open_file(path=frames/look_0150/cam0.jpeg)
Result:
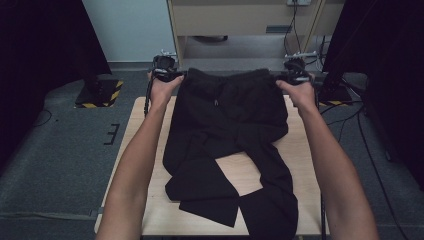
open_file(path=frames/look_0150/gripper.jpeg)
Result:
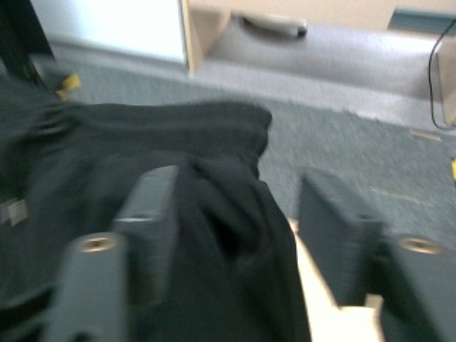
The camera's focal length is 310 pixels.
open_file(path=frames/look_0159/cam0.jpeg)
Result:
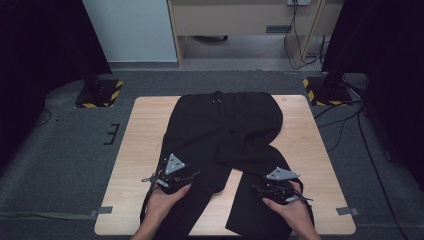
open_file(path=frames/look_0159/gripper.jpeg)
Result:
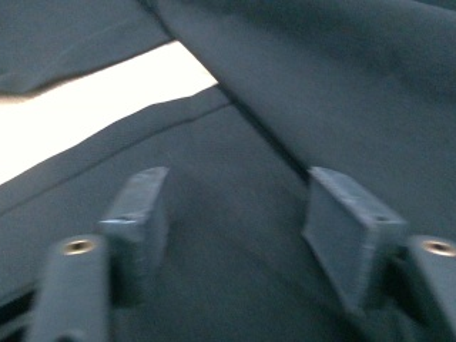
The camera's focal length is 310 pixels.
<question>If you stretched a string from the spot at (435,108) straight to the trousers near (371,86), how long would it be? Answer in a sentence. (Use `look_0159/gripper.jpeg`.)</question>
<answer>The estimated distance from the trousers near (371,86) to the spot at (435,108) is 0.03 m.</answer>
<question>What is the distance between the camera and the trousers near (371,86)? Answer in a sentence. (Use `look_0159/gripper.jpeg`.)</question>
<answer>The distance from the camera to the trousers near (371,86) is 0.15 m.</answer>
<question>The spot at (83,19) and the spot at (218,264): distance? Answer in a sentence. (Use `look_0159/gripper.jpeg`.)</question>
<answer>The distance of the spot at (83,19) from the spot at (218,264) is about 0.18 m.</answer>
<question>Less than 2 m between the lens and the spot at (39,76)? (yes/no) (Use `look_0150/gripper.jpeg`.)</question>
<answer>Yes</answer>
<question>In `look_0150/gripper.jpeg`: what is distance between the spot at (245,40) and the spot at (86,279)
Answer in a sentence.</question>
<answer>The distance of the spot at (245,40) from the spot at (86,279) is about 1.71 m.</answer>
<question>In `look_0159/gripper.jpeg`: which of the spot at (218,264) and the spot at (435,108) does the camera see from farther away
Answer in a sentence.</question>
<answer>Of the spot at (218,264) and the spot at (435,108), the camera is farther from the spot at (435,108).</answer>
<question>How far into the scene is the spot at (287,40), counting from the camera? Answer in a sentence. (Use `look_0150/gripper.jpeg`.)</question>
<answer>The range from the camera to the spot at (287,40) is 1.60 m.</answer>
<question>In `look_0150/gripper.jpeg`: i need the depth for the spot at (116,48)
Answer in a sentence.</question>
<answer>The z-distance from the camera to the spot at (116,48) is 1.53 m.</answer>
